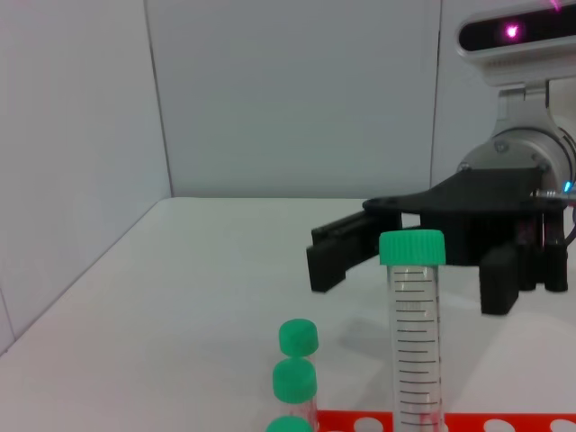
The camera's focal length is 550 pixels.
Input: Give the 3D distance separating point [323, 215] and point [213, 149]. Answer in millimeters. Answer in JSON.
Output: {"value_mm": 203}
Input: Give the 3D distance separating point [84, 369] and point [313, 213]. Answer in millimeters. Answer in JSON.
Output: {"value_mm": 384}
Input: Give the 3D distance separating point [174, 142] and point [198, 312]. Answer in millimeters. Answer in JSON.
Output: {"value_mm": 367}
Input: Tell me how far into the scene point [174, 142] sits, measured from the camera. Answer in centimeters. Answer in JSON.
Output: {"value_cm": 83}
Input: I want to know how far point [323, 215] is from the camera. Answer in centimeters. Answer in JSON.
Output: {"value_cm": 75}
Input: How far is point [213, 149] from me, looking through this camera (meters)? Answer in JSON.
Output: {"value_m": 0.82}
